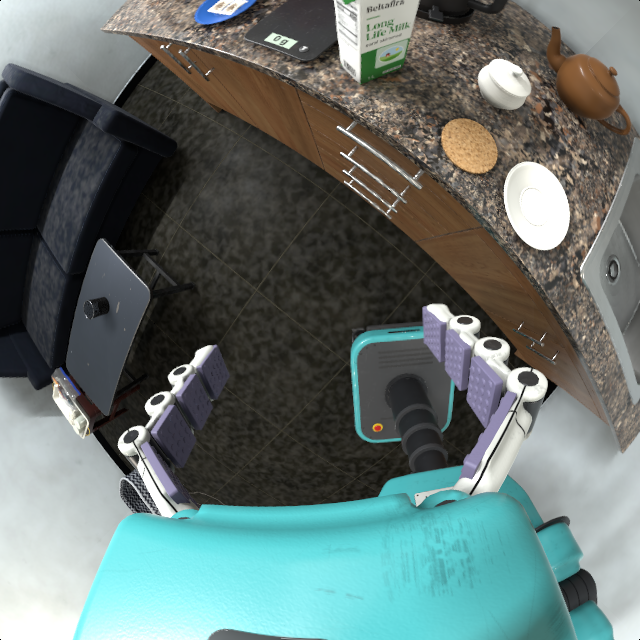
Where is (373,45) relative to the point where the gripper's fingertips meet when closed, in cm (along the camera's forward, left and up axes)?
(7.6, -7.1, 37.9)

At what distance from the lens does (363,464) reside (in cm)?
153.9

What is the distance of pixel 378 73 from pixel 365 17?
147mm

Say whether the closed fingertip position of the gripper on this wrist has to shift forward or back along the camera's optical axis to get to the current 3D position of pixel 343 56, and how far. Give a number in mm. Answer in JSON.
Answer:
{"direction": "forward", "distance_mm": 129}

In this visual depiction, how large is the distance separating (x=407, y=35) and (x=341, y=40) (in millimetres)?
95

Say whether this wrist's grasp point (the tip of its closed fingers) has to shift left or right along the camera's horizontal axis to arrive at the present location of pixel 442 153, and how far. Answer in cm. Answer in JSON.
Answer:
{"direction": "right", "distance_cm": 18.8}

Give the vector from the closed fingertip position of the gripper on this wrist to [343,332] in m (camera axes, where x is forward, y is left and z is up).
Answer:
(1.210, -0.118, -0.049)

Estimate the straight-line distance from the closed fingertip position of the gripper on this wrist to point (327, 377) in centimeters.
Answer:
130.9

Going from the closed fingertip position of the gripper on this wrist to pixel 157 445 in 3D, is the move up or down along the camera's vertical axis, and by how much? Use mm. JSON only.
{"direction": "down", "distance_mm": 38}

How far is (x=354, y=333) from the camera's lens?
1243mm

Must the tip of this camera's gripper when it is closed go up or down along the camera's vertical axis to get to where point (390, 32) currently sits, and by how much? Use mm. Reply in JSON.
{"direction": "up", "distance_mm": 387}

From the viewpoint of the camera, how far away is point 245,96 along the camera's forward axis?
2.151 feet

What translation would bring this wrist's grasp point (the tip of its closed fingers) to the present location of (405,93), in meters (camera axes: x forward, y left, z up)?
(0.166, -0.137, 0.377)

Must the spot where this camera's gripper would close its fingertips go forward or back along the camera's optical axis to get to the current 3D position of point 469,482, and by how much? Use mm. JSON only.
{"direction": "back", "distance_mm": 97}

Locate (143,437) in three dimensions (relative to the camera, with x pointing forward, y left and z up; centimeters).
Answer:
(8.1, 6.6, -4.4)

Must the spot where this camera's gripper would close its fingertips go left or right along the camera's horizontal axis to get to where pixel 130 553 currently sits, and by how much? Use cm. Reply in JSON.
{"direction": "left", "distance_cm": 3.6}

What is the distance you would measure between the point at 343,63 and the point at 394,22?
0.135m

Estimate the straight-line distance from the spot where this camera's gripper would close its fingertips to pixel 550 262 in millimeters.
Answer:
459

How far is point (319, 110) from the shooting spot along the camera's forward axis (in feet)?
1.597

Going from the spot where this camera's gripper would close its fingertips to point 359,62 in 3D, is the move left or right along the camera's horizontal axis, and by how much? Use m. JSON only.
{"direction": "right", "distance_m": 0.056}
